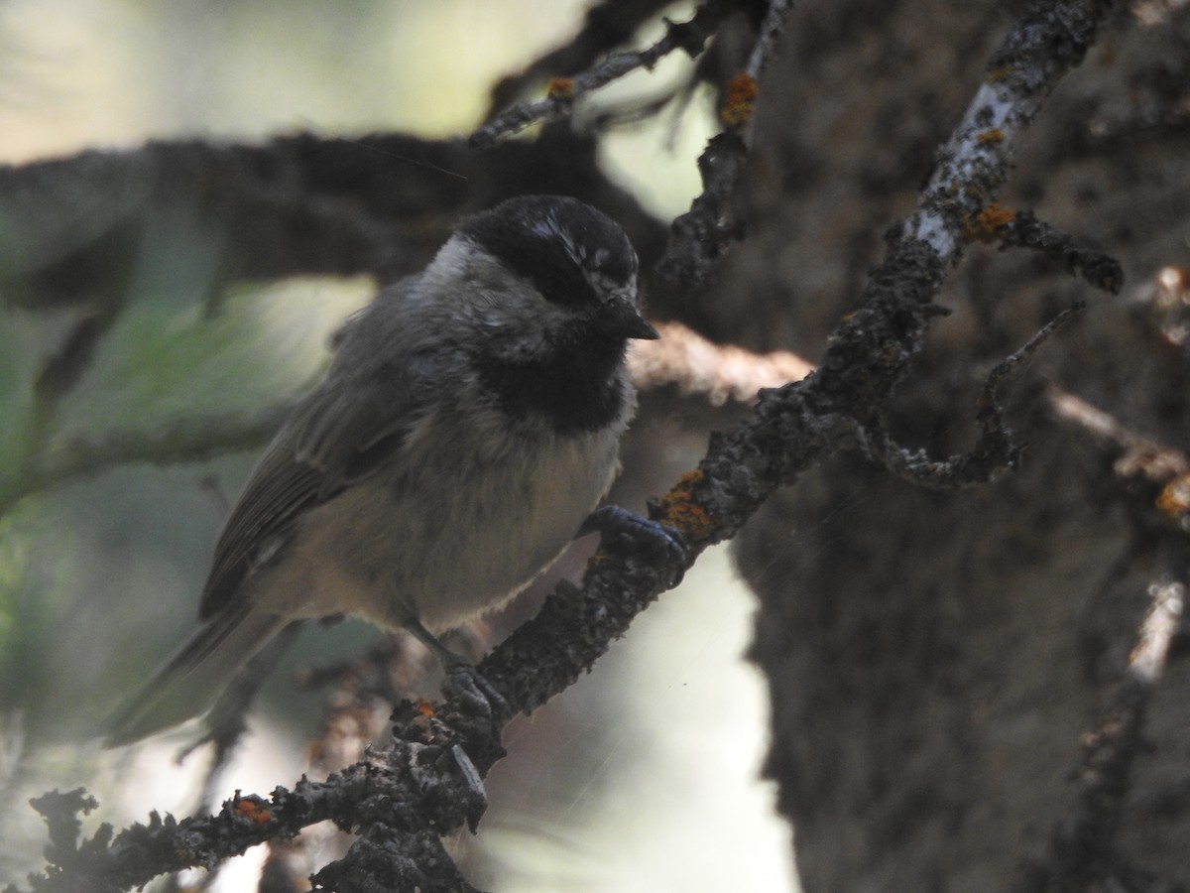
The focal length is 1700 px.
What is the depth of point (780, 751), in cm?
27.4
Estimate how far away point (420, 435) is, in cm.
26.4
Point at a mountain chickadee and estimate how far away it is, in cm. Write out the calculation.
Pixel: (429, 447)
Opposite edges: (120, 743), (625, 238)
Apparent size = √((625 - 120)² + (743 - 238)²) = 714 px
Actual size ≈ 11.3 cm
Depth = focal length · actual size / apparent size = 1700 · 11.3 / 714 = 26.9 cm
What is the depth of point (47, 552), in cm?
18.5
